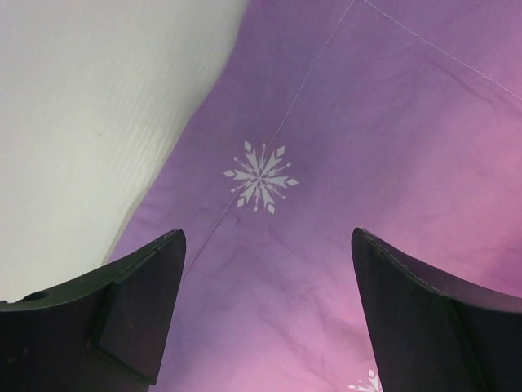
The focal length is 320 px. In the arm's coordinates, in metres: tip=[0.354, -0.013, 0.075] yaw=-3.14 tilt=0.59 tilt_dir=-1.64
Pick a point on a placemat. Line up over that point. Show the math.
Placemat: at (367, 163)
Spot straight below the gripper: (264, 203)
Error right in the picture ≈ 0.063 m
Error up in the picture ≈ 0.025 m
Picture right, in the arm's axes = (cos(yaw), sin(yaw)) = (cos(-3.14), sin(-3.14)) = (-1.000, -0.002)
Picture up, in the arm's axes = (-sin(yaw), cos(yaw)) = (0.002, -1.000)
Move = error right × picture right + error up × picture up = 0.063 × (-1.000, -0.002) + 0.025 × (0.002, -1.000) = (-0.063, -0.025) m
New position = tip + move = (0.354, -0.013) + (-0.063, -0.025) = (0.291, -0.038) m
Distance to move = √((-0.063)² + (-0.025)²) = 0.068 m
Lined up already (within 0.02 m)? 0.068 ≥ 0.02, so no
